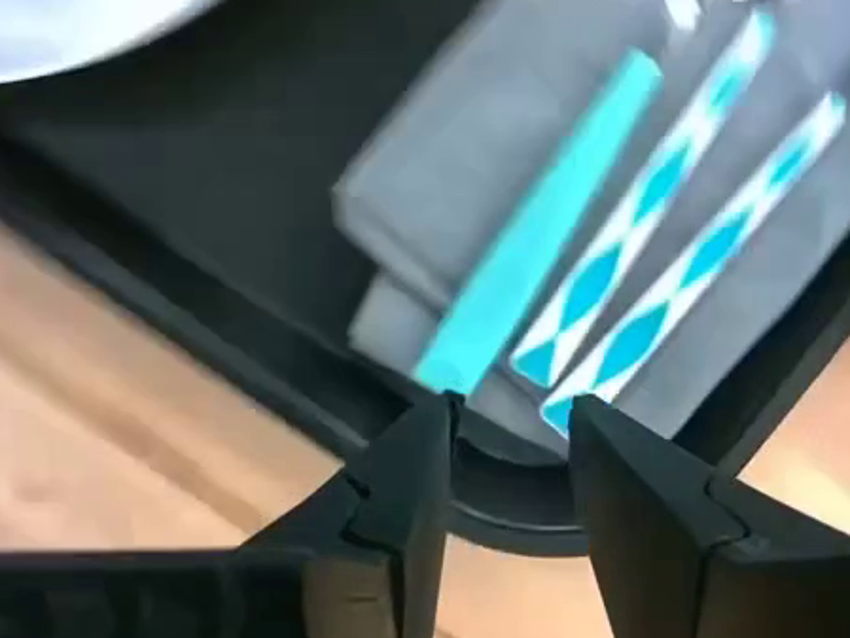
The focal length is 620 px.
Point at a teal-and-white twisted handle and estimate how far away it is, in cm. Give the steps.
Pixel: (616, 356)
Opposite edges: (554, 426), (845, 109)
Size in the image = √((845 − 554)² + (426 − 109)²) = 430 px
Physical size ≈ 12.0 cm
Distance = focal length × physical size ÷ size in the image = 620 × 12.0 ÷ 430 = 17.3 cm
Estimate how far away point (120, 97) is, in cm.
18.6
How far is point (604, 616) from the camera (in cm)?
20.8
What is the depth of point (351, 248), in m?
0.190
